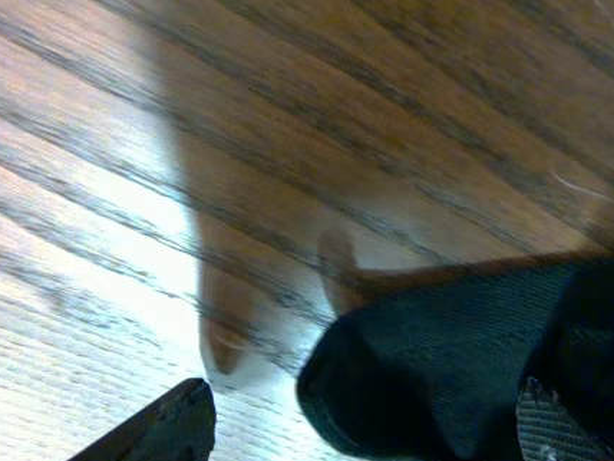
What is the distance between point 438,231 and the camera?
3.10 inches

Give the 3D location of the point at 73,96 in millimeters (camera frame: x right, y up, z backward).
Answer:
(-35, 20, -76)

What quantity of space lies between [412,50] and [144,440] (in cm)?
6.9

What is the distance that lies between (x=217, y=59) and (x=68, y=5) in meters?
0.021

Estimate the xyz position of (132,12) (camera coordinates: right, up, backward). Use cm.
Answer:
(-2.4, 3.1, -6.9)

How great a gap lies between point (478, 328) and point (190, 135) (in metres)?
0.062

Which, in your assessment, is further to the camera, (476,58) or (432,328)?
(432,328)

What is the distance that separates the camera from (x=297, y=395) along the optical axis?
0.335 ft

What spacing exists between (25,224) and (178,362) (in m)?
0.039

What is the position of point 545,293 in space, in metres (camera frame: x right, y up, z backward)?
(0.044, -0.012, -0.081)

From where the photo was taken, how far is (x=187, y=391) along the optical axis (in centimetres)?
8.8

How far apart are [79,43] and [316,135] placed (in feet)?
0.120

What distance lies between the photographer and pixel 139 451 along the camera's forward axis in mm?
69

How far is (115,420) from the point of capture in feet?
0.379

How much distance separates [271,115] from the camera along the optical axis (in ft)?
0.240

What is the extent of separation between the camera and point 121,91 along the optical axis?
75 millimetres

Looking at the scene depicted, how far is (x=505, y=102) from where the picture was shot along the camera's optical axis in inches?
2.62

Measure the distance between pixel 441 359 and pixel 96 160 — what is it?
2.88 inches

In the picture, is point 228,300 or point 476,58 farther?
point 228,300

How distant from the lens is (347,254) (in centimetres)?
8.4
